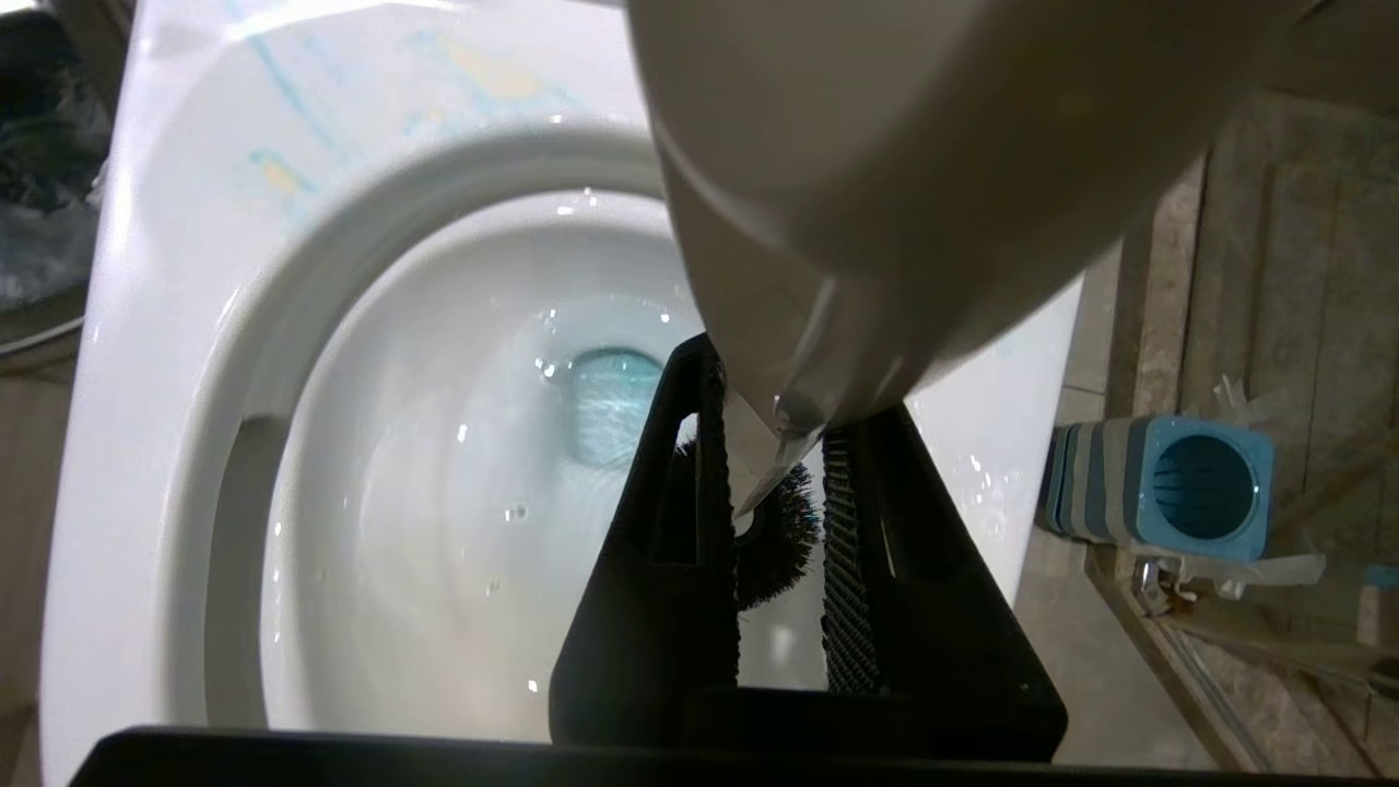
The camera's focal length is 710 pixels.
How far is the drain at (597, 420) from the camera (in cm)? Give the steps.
Actual size ≈ 7.9 cm
Opposite edges: (584, 462), (622, 347)
Apparent size = √((622 - 584)² + (462 - 347)²) = 121 px
Distance from the camera = focal length · actual size / apparent size = 710 · 7.9 / 121 = 46.4 cm
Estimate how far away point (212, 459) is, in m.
0.279
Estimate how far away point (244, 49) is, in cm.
27.7
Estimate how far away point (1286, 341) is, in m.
0.711
